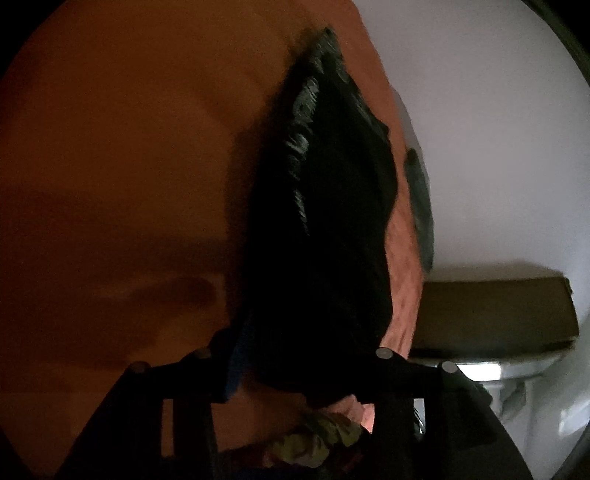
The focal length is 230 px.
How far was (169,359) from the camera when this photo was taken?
0.093 m

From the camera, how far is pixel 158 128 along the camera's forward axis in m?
0.086

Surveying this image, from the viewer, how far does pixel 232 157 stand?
0.127 meters

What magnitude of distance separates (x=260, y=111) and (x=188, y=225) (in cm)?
10.2

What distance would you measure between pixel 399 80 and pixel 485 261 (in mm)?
1175

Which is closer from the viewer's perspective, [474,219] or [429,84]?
[429,84]

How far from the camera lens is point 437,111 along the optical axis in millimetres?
726

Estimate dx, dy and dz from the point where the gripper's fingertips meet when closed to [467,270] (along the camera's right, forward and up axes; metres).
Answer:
(1.172, 1.078, -0.102)

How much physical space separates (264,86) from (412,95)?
0.980m

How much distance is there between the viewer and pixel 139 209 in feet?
0.277

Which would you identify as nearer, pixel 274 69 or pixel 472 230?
pixel 274 69

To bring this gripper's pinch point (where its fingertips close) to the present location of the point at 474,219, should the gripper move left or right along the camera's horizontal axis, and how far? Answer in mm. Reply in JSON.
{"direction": "right", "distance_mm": 1007}

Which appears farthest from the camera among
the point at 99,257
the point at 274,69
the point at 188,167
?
the point at 274,69

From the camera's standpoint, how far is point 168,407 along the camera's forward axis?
0.093 metres

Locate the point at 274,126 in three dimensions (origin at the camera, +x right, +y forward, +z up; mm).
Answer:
(-16, 157, 95)

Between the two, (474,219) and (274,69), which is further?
(474,219)

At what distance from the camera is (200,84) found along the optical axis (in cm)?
10.0

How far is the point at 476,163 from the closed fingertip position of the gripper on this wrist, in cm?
118.1

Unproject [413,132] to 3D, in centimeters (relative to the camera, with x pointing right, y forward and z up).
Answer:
(55.4, 84.1, 54.5)

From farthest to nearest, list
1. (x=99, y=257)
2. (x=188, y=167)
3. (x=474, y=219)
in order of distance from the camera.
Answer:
1. (x=474, y=219)
2. (x=188, y=167)
3. (x=99, y=257)

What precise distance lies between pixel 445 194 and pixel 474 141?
13.67 inches

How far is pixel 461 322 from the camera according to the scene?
3.725 feet

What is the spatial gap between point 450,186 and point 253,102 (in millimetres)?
1187

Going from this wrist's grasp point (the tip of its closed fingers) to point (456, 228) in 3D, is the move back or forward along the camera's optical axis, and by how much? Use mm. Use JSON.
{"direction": "forward", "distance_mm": 944}

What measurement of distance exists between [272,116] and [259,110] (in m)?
0.014

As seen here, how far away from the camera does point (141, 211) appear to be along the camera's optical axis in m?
0.085

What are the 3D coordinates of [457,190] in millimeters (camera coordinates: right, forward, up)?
(854, 933, 311)
